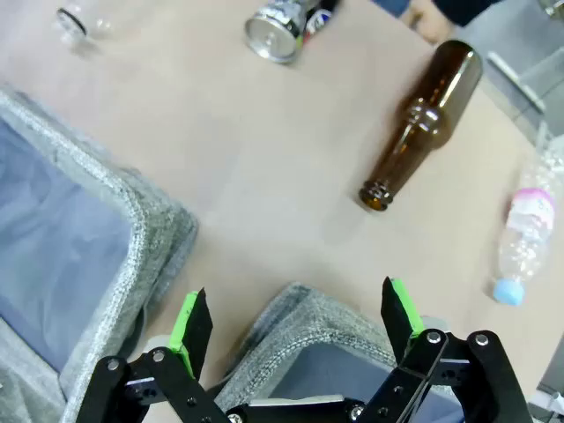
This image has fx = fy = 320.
Prompt: Please report the distance between the lens and the silver-and-black can at (x=282, y=26).
Response: The camera is 22.3 cm from the silver-and-black can at (x=282, y=26).

Prompt: Estimate how far from the lens the blue-capped plastic bottle at (x=520, y=242) is.
Response: Depth: 25.1 cm.

Prompt: Tell me if point (x=61, y=285) is beyond 11 cm from the camera.
Response: Yes.

